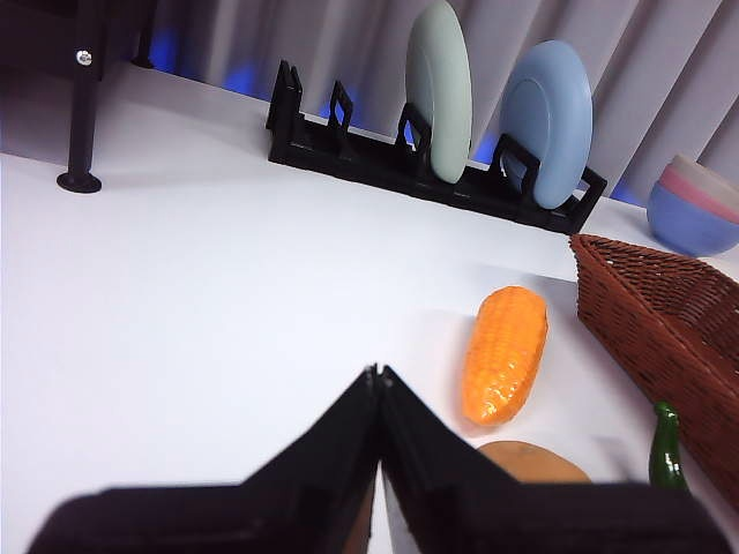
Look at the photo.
- From where the camera stands, is the potato at (532, 464) or the corn at (505, 352) closer?
- That would be the potato.
- Is point (680, 20) nearer the camera than point (325, 155), or is it the reverse?
- Point (325, 155).
- what depth is point (562, 35) at
Measure in centimetres.
- I'd say 78 cm.
- How far is point (616, 188) from where the picture was taken in centimetres?
- Its depth is about 96 cm.
- Which object, point (514, 22) or point (75, 414), has more distance to the camera?
- Looks like point (514, 22).
